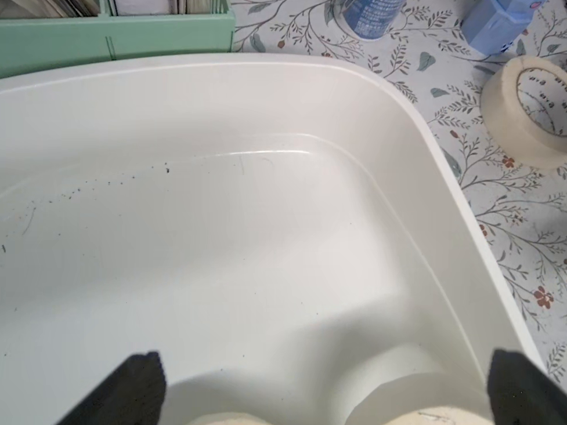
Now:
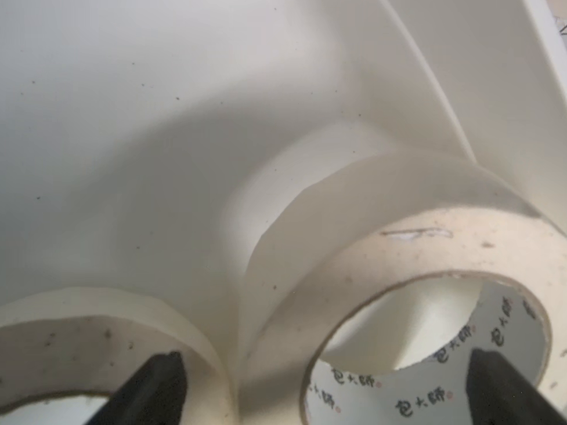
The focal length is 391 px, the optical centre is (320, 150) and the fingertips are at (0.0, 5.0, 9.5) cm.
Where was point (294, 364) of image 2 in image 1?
out of view
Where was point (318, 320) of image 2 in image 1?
out of view
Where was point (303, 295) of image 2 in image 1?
out of view
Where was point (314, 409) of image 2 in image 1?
out of view
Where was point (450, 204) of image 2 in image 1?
[454, 405]
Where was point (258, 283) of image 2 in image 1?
out of view
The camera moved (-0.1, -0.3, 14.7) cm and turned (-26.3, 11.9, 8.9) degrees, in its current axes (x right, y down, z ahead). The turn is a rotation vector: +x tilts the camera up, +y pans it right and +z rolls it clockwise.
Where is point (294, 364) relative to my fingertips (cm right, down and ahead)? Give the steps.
Same point in image 1: out of view, so can't triangulate
Estimated depth ≈ 10.4 cm
Right of the camera ≈ -0.7 cm
Down from the camera ≈ 5.3 cm
Offset = (right, down, depth) - fingertips = (-0.7, 5.3, 10.4) - (0.0, 5.0, 9.5) = (-0.7, 0.3, 0.9) cm
Between the fingers? maybe
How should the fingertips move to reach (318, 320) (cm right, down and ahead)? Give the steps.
Same point in image 1: out of view, so can't triangulate
Estimated depth ≈ 10.0 cm
Right of the camera ≈ -0.1 cm
Down from the camera ≈ 4.1 cm
Offset = (right, down, depth) - fingertips = (-0.1, 4.1, 10.0) - (0.0, 5.0, 9.5) = (-0.1, -0.9, 0.5) cm
Between the fingers? maybe
